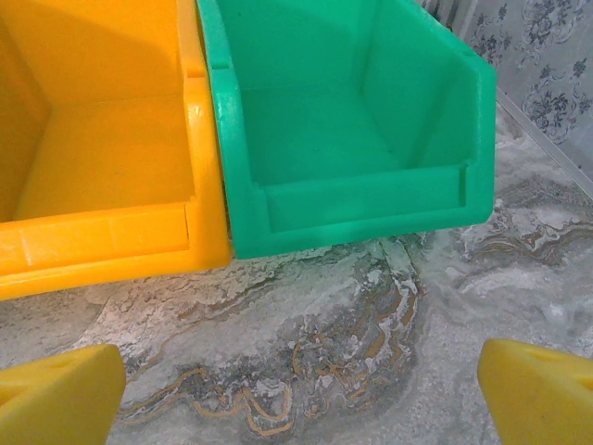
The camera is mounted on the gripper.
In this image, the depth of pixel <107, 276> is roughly 14.2 centimeters.
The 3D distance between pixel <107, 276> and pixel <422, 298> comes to 13.9 centimeters.
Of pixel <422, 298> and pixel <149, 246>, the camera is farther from pixel <422, 298>.
